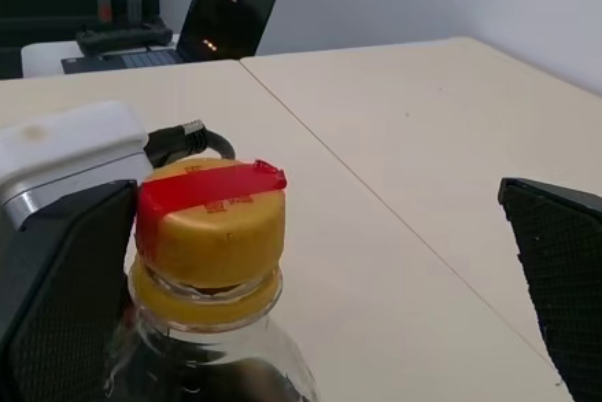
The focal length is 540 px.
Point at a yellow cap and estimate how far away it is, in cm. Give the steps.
Pixel: (211, 217)
Edge pixels: (136, 223), (284, 230)
Size in pixels = √((284 − 136)² + (230 − 223)²) = 148 px
Real size ≈ 2.7 cm
Distance = focal length × real size ÷ size in pixels = 540 × 2.7 ÷ 148 = 9.9 cm
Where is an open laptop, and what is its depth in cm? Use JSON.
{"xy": [225, 2], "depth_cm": 94.0}
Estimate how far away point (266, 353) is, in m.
0.111
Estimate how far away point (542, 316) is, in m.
0.090
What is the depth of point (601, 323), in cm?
7.4
